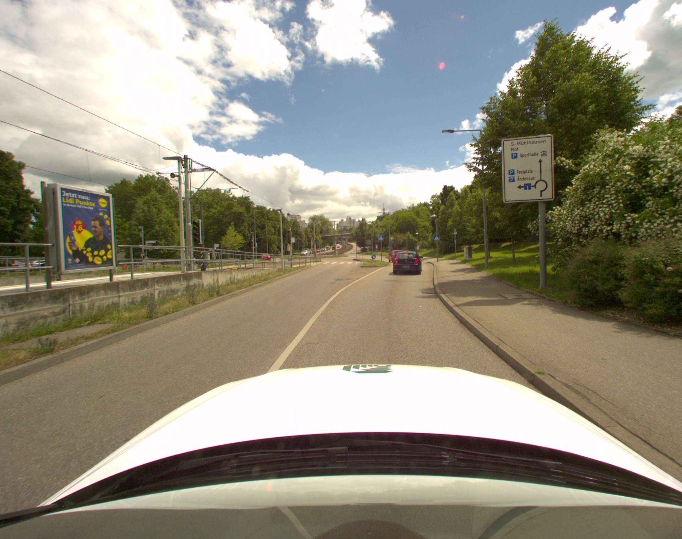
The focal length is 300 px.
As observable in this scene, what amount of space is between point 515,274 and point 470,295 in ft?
16.5

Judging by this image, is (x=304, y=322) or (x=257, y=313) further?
(x=257, y=313)

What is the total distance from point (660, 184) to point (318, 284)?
11.5 meters

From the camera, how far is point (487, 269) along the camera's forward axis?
15871 millimetres

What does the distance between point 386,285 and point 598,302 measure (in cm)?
782

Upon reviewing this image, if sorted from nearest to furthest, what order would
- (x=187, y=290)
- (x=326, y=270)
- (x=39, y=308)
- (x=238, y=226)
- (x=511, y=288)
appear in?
(x=39, y=308) → (x=511, y=288) → (x=187, y=290) → (x=326, y=270) → (x=238, y=226)

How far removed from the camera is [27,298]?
601 centimetres

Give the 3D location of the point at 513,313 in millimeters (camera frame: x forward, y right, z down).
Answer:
(6181, 3702, 925)

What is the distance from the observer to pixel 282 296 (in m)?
10.5

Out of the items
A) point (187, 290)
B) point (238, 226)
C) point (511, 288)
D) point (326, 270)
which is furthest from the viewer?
point (238, 226)

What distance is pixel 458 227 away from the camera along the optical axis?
35378 millimetres

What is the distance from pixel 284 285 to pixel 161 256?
28609mm

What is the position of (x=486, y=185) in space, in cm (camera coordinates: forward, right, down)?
(1286, 662, -377)

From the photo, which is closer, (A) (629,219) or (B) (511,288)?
(A) (629,219)

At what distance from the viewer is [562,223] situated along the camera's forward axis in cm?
741

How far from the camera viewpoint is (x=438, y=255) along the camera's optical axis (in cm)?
4344

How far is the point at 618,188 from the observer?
20.5 ft

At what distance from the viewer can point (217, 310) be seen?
8.47 meters

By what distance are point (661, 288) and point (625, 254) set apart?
78 centimetres

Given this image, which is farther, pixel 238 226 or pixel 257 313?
pixel 238 226

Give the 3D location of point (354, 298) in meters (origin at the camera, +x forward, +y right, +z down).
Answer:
(9.55, 0.45, 0.90)

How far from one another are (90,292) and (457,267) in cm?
1971

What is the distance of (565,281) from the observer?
20.8 ft
